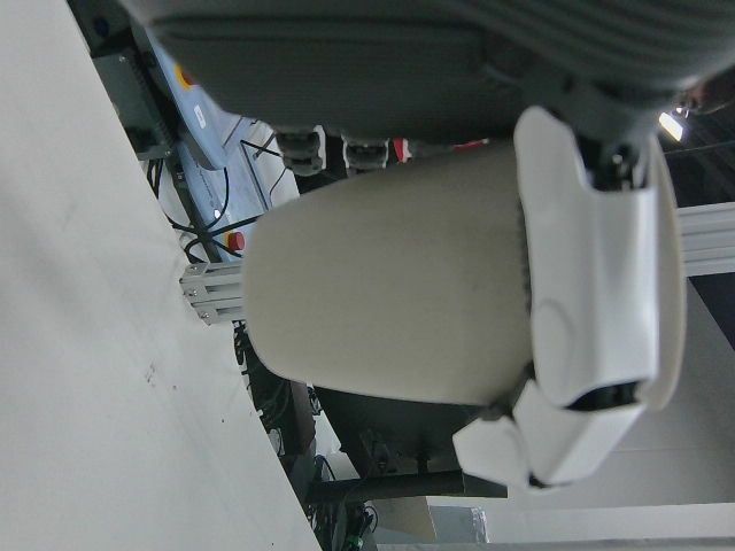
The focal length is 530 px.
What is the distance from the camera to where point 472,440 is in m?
0.12

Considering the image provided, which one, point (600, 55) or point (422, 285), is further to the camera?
point (422, 285)

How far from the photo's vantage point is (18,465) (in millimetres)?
348

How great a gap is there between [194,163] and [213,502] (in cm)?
42.4

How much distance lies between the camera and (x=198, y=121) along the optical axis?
61.2 cm

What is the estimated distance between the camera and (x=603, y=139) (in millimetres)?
72

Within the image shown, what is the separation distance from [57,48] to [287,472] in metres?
0.76

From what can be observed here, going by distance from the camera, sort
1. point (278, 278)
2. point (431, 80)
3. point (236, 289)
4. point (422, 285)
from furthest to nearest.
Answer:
1. point (236, 289)
2. point (278, 278)
3. point (422, 285)
4. point (431, 80)

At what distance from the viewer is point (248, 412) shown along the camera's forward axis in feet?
2.29

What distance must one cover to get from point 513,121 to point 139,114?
579 mm

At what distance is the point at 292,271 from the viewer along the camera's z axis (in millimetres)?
129

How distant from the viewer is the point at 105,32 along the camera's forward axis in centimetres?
55.9

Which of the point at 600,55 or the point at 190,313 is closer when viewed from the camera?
the point at 600,55

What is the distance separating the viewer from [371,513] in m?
1.32

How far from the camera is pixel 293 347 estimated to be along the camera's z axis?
13.2 centimetres

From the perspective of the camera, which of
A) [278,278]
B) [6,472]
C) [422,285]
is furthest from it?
[6,472]

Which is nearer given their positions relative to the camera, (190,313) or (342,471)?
(190,313)

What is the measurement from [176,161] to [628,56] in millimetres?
703

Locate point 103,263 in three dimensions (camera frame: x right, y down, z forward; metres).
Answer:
(-0.226, -0.008, 0.451)

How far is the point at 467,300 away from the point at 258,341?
6.1 centimetres

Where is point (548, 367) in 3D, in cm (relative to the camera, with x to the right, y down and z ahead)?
(2.9, 1.5, 8.5)

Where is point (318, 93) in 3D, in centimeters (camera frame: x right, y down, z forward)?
(-0.9, -3.0, 9.0)

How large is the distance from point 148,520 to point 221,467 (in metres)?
0.14
